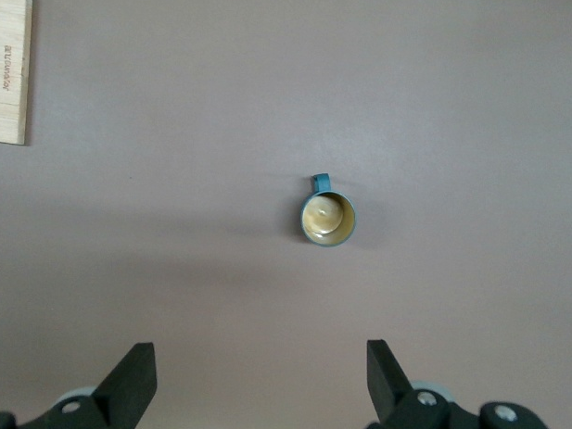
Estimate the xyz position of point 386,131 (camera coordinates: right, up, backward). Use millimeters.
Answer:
(168, 140, -600)

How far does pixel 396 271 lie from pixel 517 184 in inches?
9.93

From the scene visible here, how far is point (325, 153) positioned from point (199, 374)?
455 mm

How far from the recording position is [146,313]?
63.7 centimetres

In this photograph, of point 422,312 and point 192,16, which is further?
point 422,312

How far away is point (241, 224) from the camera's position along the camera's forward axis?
2.032ft

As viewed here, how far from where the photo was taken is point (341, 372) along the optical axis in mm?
643

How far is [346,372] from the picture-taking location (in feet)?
2.110

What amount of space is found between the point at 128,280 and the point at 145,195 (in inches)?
6.10

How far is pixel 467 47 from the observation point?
0.584m

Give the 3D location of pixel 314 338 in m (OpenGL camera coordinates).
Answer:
(0.051, -0.221, -0.638)

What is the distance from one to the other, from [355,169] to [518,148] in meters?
0.277

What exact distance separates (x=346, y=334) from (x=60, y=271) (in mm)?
519

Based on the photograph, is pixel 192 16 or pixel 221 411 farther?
pixel 221 411

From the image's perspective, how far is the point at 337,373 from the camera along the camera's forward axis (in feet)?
2.111

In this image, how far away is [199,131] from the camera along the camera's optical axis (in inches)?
23.79

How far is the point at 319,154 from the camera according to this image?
605mm

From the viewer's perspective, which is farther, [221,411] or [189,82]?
[221,411]

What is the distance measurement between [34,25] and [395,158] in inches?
25.13

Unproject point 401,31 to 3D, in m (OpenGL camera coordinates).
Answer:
(0.189, 0.299, -0.583)

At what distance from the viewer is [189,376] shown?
647 millimetres
